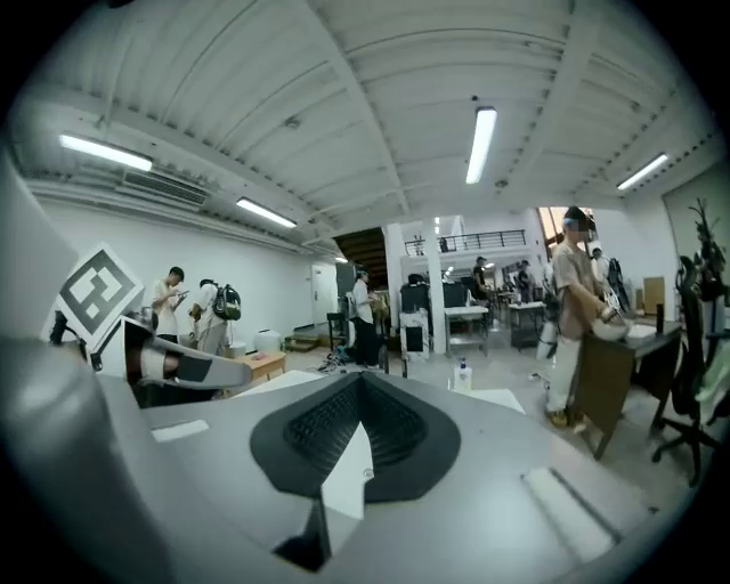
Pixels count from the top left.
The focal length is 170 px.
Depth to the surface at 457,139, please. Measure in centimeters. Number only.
161.1
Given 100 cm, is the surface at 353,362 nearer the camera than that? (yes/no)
no
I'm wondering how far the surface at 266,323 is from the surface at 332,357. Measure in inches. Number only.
67.7
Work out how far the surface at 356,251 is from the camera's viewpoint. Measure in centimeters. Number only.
431.8
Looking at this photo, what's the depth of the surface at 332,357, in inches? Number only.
117.0
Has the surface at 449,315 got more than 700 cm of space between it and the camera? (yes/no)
no
